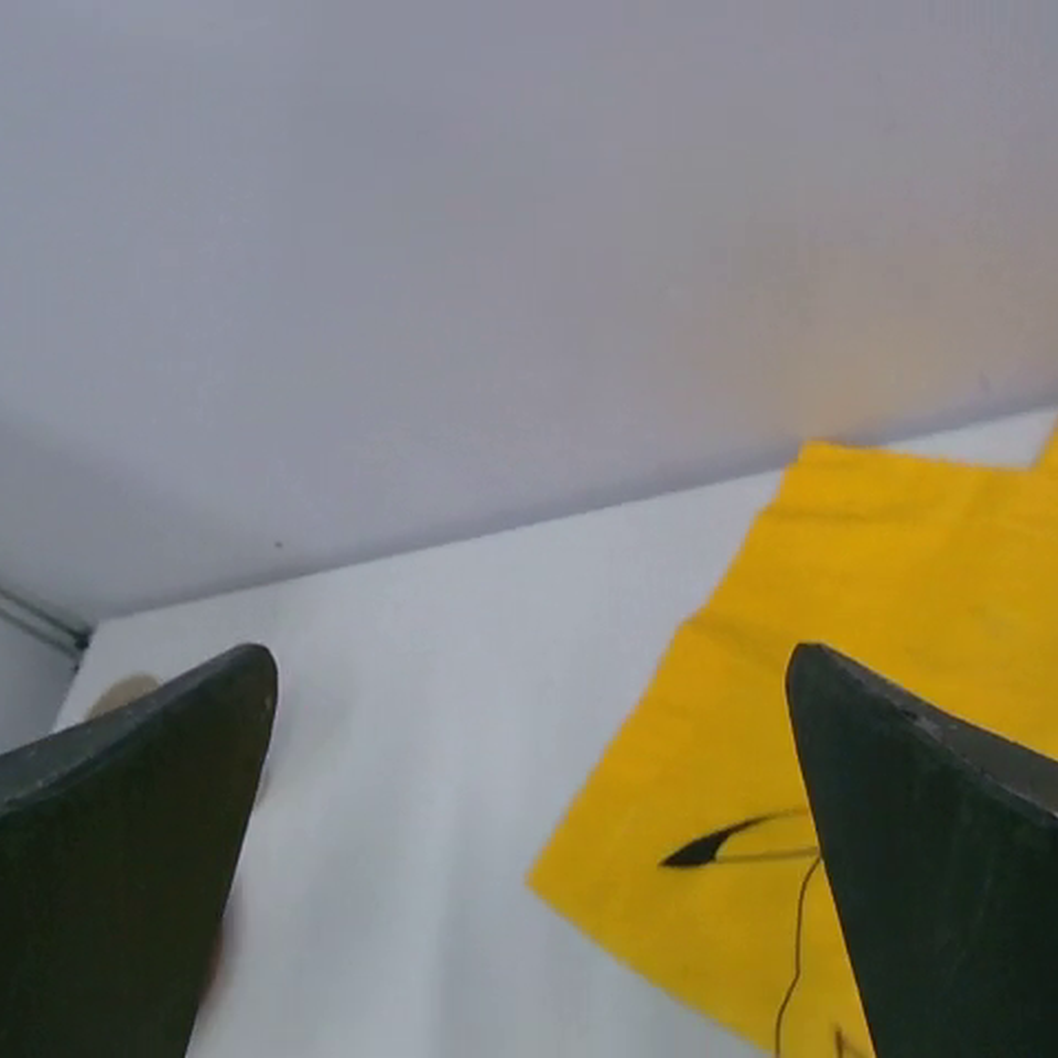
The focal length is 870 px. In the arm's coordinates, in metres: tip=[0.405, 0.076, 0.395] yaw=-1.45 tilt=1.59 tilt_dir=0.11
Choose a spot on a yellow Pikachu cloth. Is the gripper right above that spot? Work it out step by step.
Yellow Pikachu cloth: at (1052, 600)
Where the gripper would land: (863, 1047)
Gap right in the image ~ 0.156 m
Gap up in the image ~ 0.205 m
Image right, in the arm's axes = (cos(yaw), sin(yaw)) = (cos(-1.45), sin(-1.45)) = (0.121, -0.993)
Image up, in the arm's axes = (-sin(yaw), cos(yaw)) = (0.993, 0.121)
Move = gap right * image right + gap up * image up = 0.156 * (0.121, -0.993) + 0.205 * (0.993, 0.121) = (0.222, -0.130) m
Target = tip + move = (0.405, 0.076) + (0.222, -0.130) = (0.627, -0.054) m
Length of the move = sqrt(0.222**2 + (-0.130)**2) = 0.257 m
Lined up (within 0.02 m)? 0.257 >= 0.02, so no
